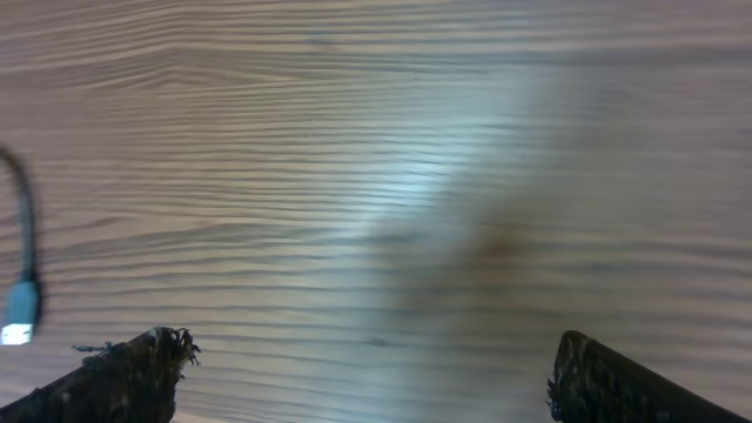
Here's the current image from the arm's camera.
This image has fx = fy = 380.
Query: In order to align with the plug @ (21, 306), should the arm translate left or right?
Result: left
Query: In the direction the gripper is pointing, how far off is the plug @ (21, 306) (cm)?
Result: 13.5 centimeters
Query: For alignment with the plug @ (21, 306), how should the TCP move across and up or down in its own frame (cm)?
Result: left: 24.2 centimeters, down: 9.7 centimeters
